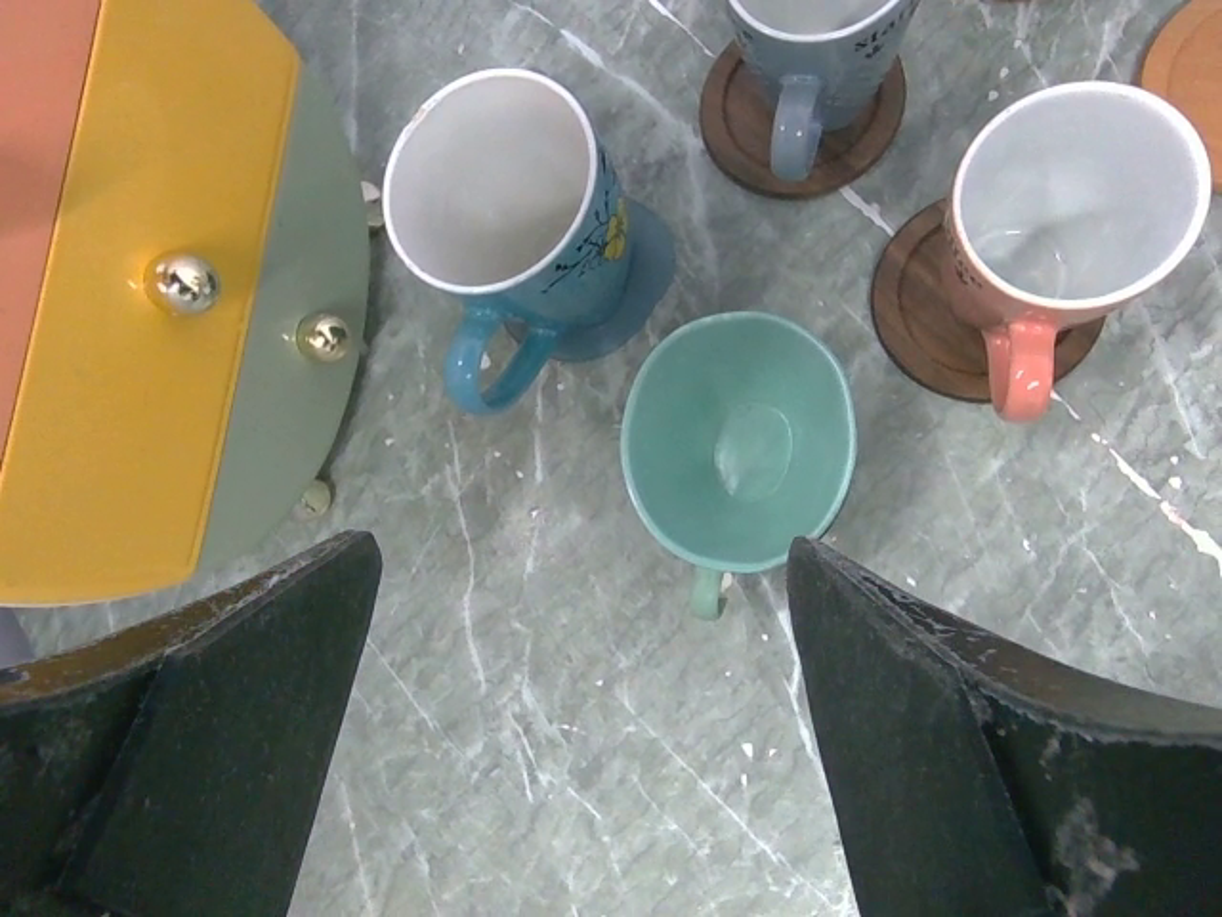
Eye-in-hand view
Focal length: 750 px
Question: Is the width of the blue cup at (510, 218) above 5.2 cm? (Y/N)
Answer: Y

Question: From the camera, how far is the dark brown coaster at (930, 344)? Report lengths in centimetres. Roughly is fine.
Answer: From the viewpoint of this photo, the dark brown coaster at (930, 344) is 31 cm away.

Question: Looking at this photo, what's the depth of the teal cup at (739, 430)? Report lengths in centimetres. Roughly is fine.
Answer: The camera sees the teal cup at (739, 430) at a depth of 33 cm.

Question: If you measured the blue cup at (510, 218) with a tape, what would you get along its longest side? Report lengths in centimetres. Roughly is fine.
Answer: Judging from the image, the blue cup at (510, 218) is about 13 cm long.

